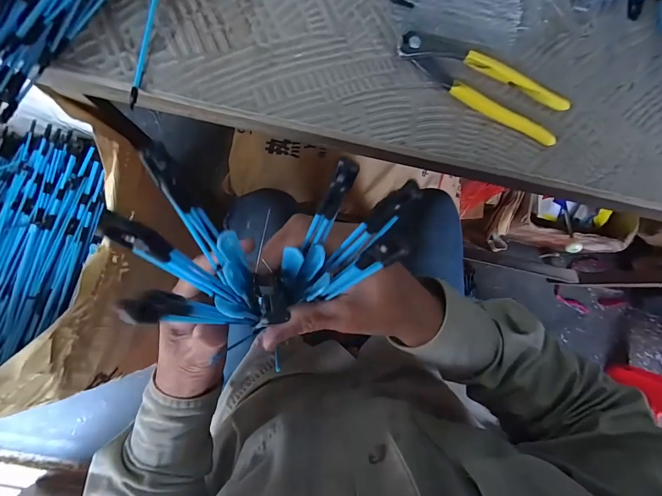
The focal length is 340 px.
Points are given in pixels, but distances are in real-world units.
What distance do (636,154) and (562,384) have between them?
0.756 feet

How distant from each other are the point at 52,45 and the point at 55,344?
278mm

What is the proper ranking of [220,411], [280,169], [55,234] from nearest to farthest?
1. [220,411]
2. [55,234]
3. [280,169]

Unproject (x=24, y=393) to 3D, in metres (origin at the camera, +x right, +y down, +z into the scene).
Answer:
(-0.327, 0.155, 0.358)

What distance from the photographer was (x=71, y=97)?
1.162 ft

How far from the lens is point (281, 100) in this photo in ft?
0.97

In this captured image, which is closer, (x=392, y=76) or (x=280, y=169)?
(x=392, y=76)

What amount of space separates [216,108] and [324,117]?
0.307 ft

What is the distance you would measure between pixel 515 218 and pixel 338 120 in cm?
76.3

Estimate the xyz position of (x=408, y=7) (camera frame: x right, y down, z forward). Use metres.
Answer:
(0.072, -0.222, 0.311)

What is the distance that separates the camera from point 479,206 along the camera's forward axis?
948mm

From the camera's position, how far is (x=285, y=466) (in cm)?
22.0

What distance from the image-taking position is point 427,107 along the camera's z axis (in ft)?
1.01

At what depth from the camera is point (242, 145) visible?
2.885 feet

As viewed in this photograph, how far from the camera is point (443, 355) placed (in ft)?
0.83

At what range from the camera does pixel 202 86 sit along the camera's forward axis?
0.952 ft

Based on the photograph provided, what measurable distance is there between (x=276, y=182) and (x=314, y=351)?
1.863ft

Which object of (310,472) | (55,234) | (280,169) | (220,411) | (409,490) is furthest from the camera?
(280,169)

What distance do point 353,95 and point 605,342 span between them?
119.7 centimetres

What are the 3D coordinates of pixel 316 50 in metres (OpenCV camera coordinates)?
(-0.013, -0.179, 0.304)

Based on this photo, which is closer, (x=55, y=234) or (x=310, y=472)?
(x=310, y=472)

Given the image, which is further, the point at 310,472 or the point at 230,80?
the point at 230,80

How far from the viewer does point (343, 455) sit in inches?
8.56
